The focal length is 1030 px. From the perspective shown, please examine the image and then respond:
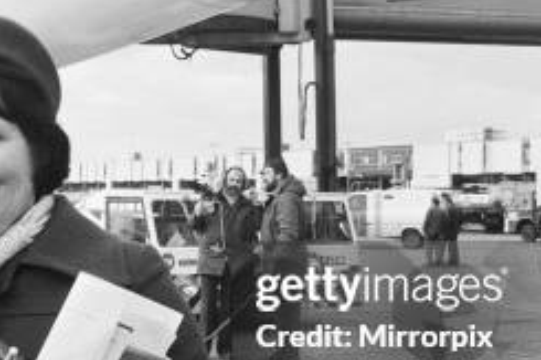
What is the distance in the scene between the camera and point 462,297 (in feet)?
31.2

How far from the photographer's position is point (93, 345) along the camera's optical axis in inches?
56.9

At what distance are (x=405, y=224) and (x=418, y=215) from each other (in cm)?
61

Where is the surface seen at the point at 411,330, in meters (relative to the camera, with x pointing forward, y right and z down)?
(9.25, 1.20, 1.30)

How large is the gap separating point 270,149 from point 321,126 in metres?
3.76

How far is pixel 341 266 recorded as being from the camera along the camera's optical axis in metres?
13.0

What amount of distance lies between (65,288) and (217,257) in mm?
7962

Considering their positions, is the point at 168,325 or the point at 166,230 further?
the point at 166,230

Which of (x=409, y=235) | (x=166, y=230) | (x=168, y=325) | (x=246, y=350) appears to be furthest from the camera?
(x=409, y=235)

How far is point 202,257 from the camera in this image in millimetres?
9536

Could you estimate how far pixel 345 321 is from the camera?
957cm

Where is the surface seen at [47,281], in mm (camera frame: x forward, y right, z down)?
(1515, -333, 153)

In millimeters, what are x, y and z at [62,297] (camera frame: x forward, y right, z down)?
(1501, -306, 174)

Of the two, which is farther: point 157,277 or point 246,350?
point 246,350

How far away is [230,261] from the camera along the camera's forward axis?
9.44 m

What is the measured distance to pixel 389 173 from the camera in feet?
253

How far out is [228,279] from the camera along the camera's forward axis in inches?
376

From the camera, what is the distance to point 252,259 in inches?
374

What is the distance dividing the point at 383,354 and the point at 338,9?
15558mm

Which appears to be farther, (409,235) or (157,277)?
(409,235)

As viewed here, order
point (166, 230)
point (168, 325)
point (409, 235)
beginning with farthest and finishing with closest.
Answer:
point (409, 235) → point (166, 230) → point (168, 325)

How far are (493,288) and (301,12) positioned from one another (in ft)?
44.7

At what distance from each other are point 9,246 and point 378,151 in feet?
259
